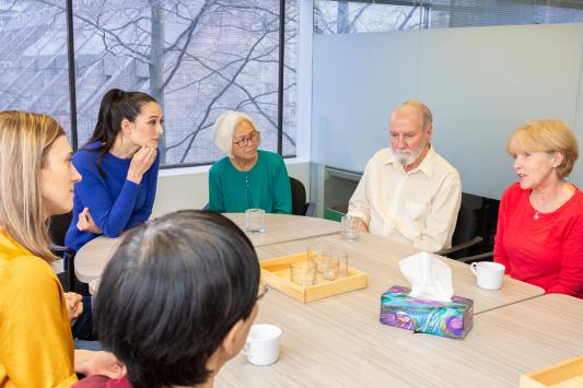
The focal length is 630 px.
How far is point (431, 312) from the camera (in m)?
1.69
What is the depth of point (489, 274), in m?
2.05
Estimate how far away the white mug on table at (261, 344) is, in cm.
149.8
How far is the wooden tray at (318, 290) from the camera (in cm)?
202.7
